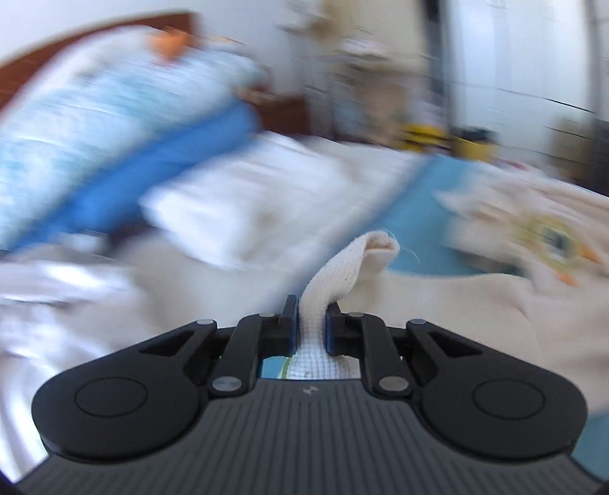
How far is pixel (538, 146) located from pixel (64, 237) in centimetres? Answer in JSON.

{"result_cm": 218.0}

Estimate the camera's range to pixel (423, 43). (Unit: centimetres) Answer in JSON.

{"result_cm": 136.4}

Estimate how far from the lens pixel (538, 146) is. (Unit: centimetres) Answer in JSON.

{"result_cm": 128.8}

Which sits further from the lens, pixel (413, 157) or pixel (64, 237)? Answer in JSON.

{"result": "pixel (413, 157)"}

